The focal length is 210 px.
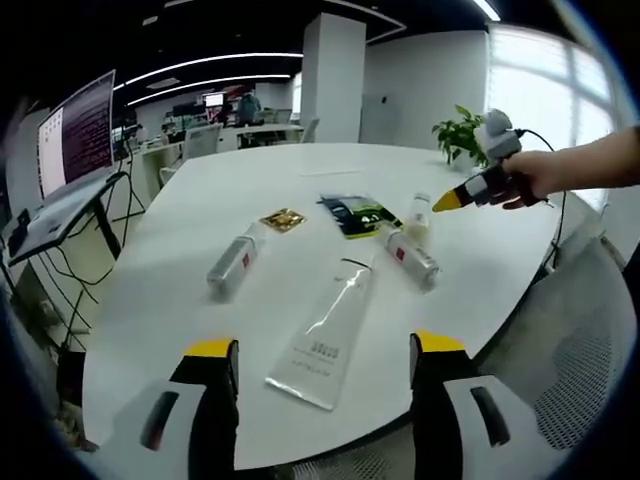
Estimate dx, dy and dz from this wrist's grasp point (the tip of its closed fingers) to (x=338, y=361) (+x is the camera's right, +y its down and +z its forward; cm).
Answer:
(1.5, 5.8, 4.4)

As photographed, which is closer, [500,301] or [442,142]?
[500,301]

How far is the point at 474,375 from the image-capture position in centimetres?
5.6

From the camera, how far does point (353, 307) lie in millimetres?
202

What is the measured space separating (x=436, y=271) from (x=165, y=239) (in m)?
0.448

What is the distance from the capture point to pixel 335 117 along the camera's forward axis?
274.2cm

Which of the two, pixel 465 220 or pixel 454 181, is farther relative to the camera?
pixel 454 181

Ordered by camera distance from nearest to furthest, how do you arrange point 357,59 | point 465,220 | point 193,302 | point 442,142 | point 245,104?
point 193,302 < point 465,220 < point 442,142 < point 357,59 < point 245,104

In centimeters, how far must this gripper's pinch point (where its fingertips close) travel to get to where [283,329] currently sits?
9.3

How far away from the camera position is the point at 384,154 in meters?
0.985

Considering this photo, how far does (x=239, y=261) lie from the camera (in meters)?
0.245

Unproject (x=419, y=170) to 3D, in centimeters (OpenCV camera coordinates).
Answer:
(38.8, -28.7, 77.6)

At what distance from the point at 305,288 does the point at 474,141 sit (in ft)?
3.407

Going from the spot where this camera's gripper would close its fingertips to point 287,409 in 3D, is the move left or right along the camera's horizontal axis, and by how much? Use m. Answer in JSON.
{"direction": "left", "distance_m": 0.028}

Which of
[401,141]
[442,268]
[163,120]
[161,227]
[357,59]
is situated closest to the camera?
[442,268]

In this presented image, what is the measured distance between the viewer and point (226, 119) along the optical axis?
3.896 metres

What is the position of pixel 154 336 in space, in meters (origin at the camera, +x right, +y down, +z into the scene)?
(-0.191, 0.108, 0.162)

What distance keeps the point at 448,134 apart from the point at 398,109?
2.519 m

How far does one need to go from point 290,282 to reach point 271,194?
0.283 meters

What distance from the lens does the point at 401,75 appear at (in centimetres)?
246.4

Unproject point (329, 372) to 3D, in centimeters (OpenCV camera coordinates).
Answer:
(0.4, 11.6, 16.1)

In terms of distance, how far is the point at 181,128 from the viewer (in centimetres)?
402.3

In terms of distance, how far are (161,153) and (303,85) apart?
7.538 feet

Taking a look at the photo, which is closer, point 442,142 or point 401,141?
point 442,142

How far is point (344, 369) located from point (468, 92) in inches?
120.16

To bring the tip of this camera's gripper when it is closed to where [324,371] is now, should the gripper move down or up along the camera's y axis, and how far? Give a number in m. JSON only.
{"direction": "down", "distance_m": 0.065}

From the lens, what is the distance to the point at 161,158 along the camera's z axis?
1.767 m
